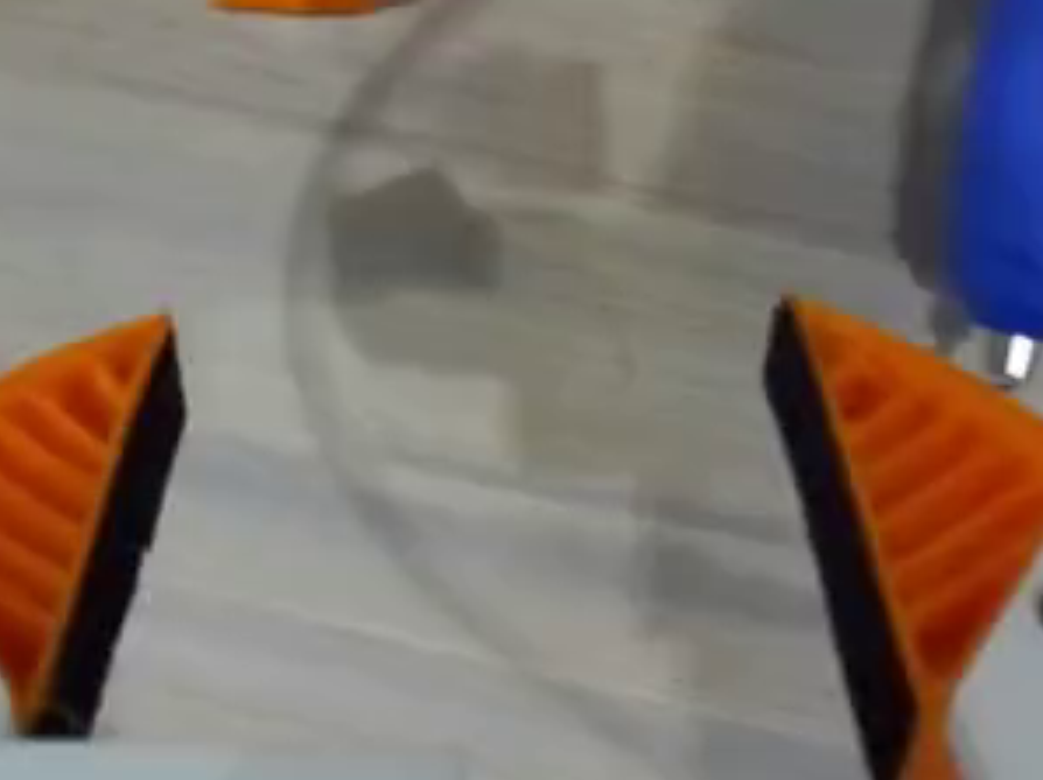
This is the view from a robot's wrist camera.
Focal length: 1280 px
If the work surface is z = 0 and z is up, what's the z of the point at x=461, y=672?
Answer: Approximately 0.0cm.
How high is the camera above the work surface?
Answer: Approximately 35.3cm.
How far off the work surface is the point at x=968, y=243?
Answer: Approximately 3.3cm.
